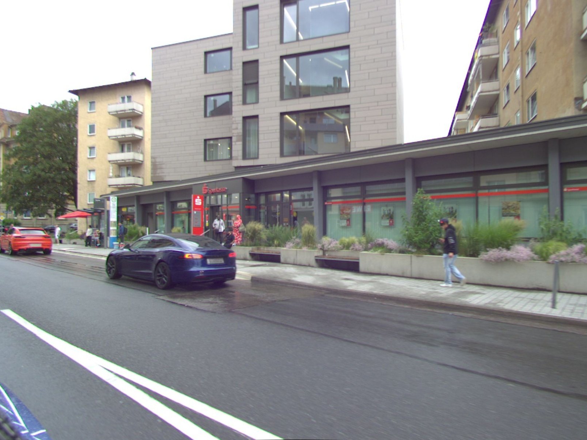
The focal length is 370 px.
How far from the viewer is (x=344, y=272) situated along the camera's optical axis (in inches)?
519

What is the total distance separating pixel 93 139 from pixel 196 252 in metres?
43.3

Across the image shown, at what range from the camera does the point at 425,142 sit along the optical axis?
50.1ft

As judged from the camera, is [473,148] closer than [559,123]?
No

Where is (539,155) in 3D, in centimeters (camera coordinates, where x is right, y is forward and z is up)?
(856, 1259, 218)

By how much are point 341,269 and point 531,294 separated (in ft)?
20.9

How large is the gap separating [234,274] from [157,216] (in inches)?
952

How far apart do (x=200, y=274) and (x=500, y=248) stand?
8098 mm

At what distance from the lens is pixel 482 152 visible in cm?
1384

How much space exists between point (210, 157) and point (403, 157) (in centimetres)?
1889

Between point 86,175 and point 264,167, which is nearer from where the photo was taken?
point 264,167

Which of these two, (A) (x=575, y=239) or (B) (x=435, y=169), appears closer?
(A) (x=575, y=239)

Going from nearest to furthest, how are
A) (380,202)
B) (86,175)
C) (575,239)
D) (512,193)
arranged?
(575,239)
(512,193)
(380,202)
(86,175)

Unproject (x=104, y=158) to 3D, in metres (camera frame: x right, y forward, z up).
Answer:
(-22.55, 44.04, 7.19)

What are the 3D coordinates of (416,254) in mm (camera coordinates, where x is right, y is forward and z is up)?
(3866, 11431, -1063)

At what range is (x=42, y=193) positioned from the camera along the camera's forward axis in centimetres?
4490

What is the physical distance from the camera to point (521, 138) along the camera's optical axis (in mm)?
12354

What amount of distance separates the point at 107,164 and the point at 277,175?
31807mm

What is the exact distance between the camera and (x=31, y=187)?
154ft

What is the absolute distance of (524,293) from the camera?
341 inches

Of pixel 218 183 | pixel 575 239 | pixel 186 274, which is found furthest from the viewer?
pixel 218 183

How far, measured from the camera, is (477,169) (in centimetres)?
1396

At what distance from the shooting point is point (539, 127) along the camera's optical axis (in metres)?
11.8
